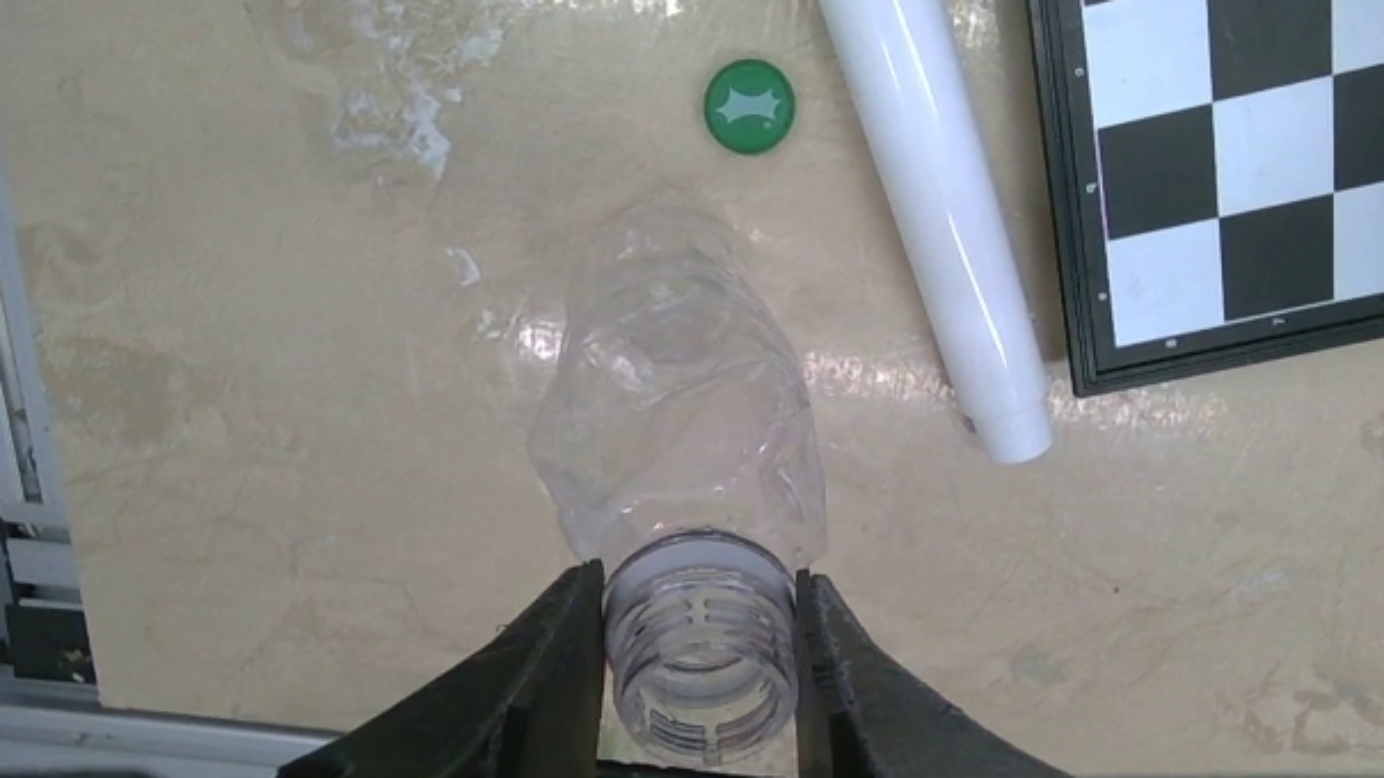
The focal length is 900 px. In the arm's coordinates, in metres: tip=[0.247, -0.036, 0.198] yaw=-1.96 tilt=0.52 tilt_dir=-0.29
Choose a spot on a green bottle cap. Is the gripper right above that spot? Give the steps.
Green bottle cap: at (749, 104)
Spot straight below the gripper: (697, 580)
Offset right in the image: about 0.000 m
Offset up in the image: about 0.079 m
Image right, in the arm's axes = (cos(yaw), sin(yaw)) = (cos(-1.96), sin(-1.96)) = (-0.379, -0.925)
Image up, in the arm's axes = (-sin(yaw), cos(yaw)) = (0.925, -0.379)
Move = offset right * image right + offset up * image up = 0.000 * (-0.379, -0.925) + 0.079 * (0.925, -0.379) = (0.073, -0.030) m
Target = tip + move = (0.247, -0.036) + (0.073, -0.030) = (0.320, -0.066) m
Distance to move = sqrt(0.073^2 + (-0.030)^2) = 0.079 m
Lined up (within 0.02 m)? 0.079 >= 0.02, so no
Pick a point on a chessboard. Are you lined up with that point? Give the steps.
Chessboard: at (1247, 37)
Spot straight below the gripper: (697, 580)
Offset right in the image: about 0.150 m
Offset up in the image: about 0.100 m
Image right, in the arm's axes = (cos(yaw), sin(yaw)) = (cos(-1.96), sin(-1.96)) = (-0.379, -0.925)
Image up, in the arm's axes = (-sin(yaw), cos(yaw)) = (0.925, -0.379)
Move = offset right * image right + offset up * image up = 0.150 * (-0.379, -0.925) + 0.100 * (0.925, -0.379) = (0.036, -0.177) m
Target = tip + move = (0.247, -0.036) + (0.036, -0.177) = (0.283, -0.213) m
Distance to move = sqrt(0.036^2 + (-0.177)^2) = 0.181 m
Lined up (within 0.02 m)? 0.181 >= 0.02, so no
